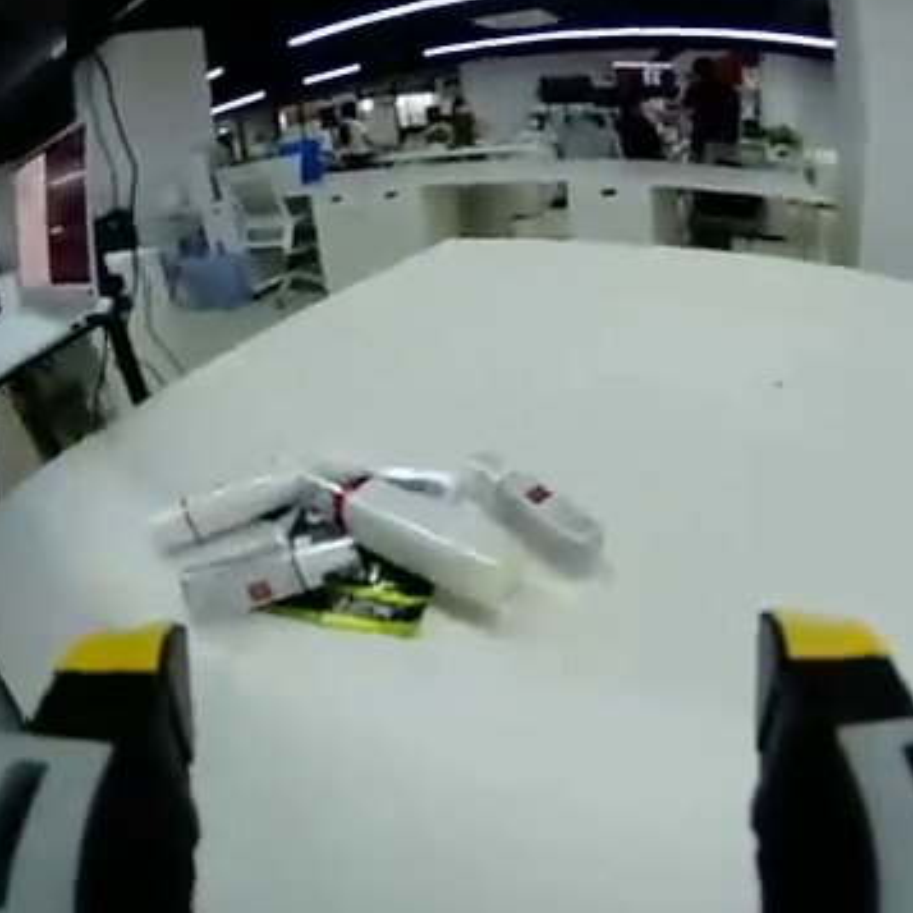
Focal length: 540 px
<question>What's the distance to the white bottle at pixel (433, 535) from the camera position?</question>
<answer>31.0 cm</answer>
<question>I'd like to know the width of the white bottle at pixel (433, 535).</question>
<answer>5.0 cm</answer>
